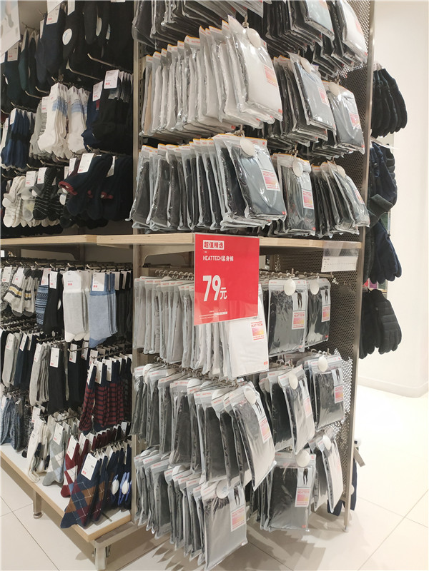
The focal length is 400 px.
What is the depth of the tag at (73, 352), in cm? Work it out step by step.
Edge pixels: (73, 343), (72, 362)
Real size ≈ 7.3 cm
Size in pixels = √((73 − 72)² + (362 − 343)²) = 19 px
Depth = focal length × real size / size in pixels = 400 × 7.3 / 19 = 153.7 cm
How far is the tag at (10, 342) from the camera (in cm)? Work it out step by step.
Edge pixels: (12, 333), (8, 349)
Real size ≈ 8.5 cm
Size in pixels = √((12 − 8)² + (349 − 333)²) = 16 px
Depth = focal length × real size / size in pixels = 400 × 8.5 / 16 = 212.5 cm
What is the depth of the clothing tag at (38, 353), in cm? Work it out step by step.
Edge pixels: (40, 343), (35, 362)
Real size ≈ 8.4 cm
Size in pixels = √((40 − 35)² + (362 − 343)²) = 20 px
Depth = focal length × real size / size in pixels = 400 × 8.4 / 20 = 168.0 cm
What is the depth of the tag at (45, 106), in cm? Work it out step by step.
Edge pixels: (45, 96), (43, 113)
Real size ≈ 7.2 cm
Size in pixels = √((45 − 43)² + (113 − 96)²) = 17 px
Depth = focal length × real size / size in pixels = 400 × 7.2 / 17 = 169.4 cm
